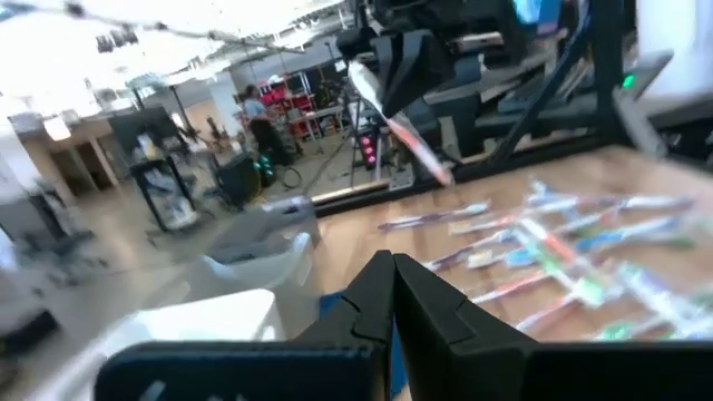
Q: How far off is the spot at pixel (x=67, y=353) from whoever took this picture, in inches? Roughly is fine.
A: 82
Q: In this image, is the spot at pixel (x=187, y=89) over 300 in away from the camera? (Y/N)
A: N
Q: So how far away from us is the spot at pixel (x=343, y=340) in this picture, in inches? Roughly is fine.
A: 2
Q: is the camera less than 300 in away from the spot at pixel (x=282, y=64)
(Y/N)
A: Y
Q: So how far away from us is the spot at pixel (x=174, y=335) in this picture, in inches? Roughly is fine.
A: 16
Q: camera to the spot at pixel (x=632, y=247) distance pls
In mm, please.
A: 335
